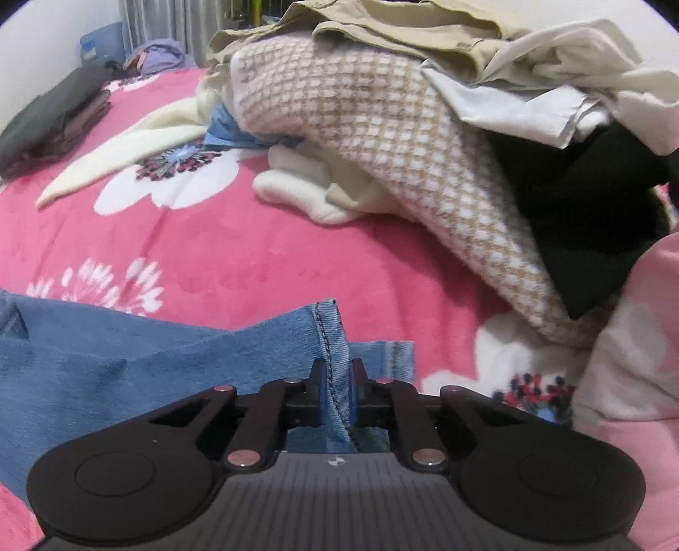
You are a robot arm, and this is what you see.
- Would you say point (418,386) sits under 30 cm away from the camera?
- yes
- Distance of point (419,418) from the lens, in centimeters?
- 7.3 cm
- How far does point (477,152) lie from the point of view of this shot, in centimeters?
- 19.8 cm
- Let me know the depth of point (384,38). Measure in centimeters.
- 20.4 cm
